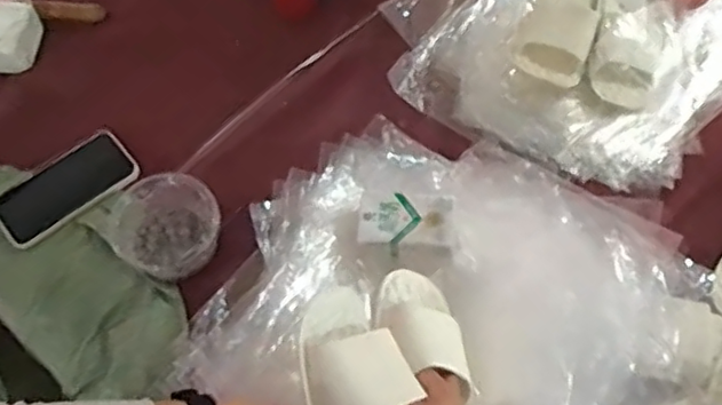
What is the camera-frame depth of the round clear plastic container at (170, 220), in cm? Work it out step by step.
Edges: (106, 227), (220, 226)
True span parallel to the image plane ≈ 12.8 cm
Span in the image = √((220 - 106)² + (227 - 226)²) = 114 px
Focal length ≈ 700 px
Distance = focal length · true span / span in the image = 700 · 12.8 / 114 = 78.6 cm
